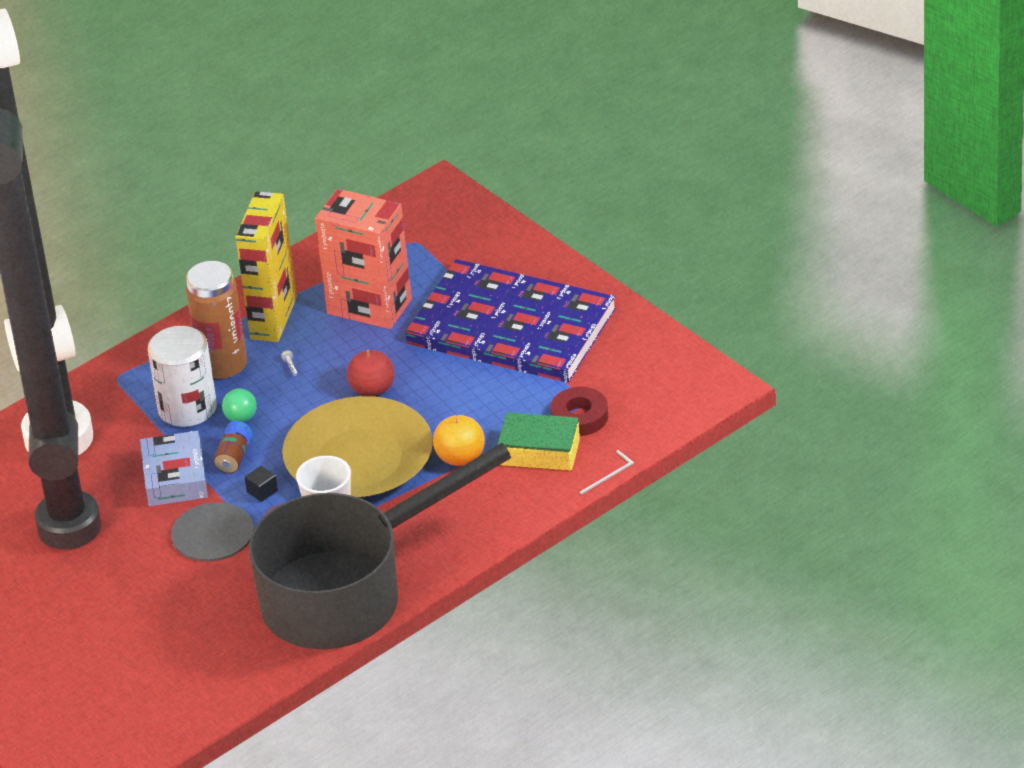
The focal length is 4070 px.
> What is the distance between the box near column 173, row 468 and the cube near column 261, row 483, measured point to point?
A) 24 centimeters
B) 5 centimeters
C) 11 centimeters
C) 11 centimeters
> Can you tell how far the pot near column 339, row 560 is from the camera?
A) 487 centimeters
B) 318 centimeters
A) 487 centimeters
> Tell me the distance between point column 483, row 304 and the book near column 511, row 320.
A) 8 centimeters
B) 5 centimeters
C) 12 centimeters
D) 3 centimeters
B) 5 centimeters
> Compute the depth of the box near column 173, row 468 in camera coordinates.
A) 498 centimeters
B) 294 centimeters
A) 498 centimeters
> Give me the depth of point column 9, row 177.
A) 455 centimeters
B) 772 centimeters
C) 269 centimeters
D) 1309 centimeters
A) 455 centimeters
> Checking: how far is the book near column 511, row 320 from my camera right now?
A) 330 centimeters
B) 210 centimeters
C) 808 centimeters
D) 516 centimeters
D) 516 centimeters
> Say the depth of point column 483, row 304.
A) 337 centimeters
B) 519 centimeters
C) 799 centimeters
B) 519 centimeters
